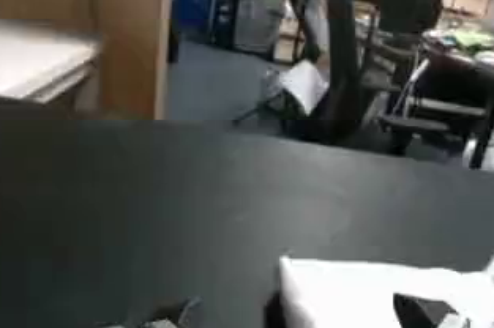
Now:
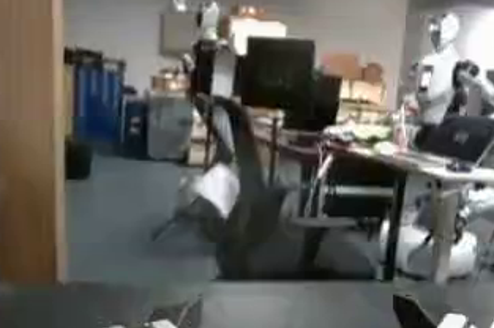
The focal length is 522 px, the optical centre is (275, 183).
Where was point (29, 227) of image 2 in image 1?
[129, 84]
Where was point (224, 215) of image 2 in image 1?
[307, 110]
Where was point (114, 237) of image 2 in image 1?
[195, 120]
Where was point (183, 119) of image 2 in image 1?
[274, 10]
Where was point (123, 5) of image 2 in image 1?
out of view
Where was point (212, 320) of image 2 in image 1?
[317, 172]
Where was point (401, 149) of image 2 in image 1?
out of view
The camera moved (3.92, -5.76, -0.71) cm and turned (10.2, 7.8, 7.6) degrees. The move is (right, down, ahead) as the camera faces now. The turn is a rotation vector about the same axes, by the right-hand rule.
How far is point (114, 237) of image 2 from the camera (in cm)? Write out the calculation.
Same point in image 1: (195, 120)
Lens distortion: small
Corrected for the turn = (195, 120) rotated by (-10.2, -7.8, -7.6) degrees = (119, 229)
Disparity in y = 229 − 237 = -8 px, too small to triangulate
Depth ≈ 348.3 cm
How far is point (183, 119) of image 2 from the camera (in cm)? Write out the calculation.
Same point in image 1: (274, 10)
Lens distortion: small
Corrected for the turn = (274, 10) rotated by (-10.2, -7.8, -7.6) degrees = (188, 113)
Disparity in y = 113 − 119 = -6 px, too small to triangulate
Depth ≈ 601.8 cm
